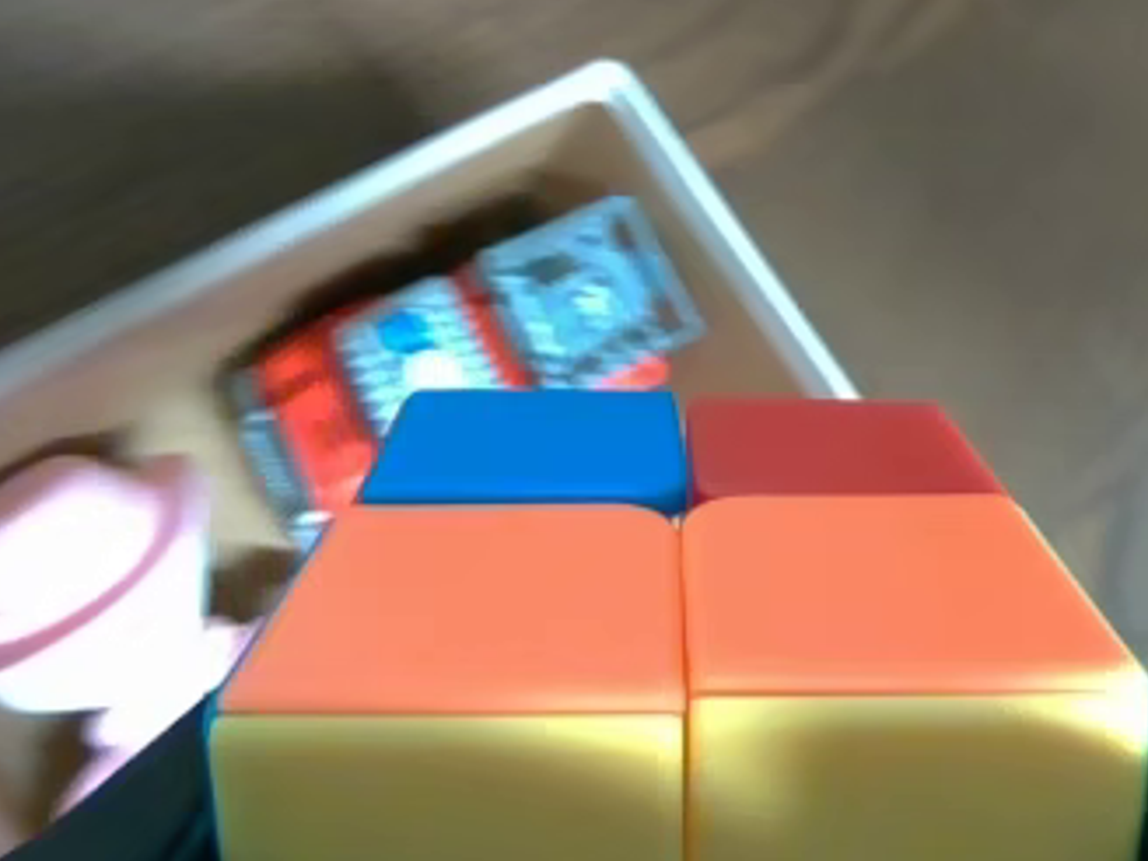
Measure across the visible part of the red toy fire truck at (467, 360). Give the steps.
Actual size ≈ 11.0 cm
Edges: (251, 456), (674, 270)
Apparent size = √((674 - 251)² + (456 - 270)²) = 462 px
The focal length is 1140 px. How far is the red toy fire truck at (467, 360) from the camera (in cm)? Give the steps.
Depth = focal length × actual size / apparent size = 1140 × 11.0 / 462 = 27.1 cm
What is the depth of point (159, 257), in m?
0.308
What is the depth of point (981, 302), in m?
0.418
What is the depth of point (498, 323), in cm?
25.8
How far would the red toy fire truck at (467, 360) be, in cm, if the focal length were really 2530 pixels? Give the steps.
Depth = focal length × actual size / apparent size = 2530 × 11.0 / 462 = 60.2 cm
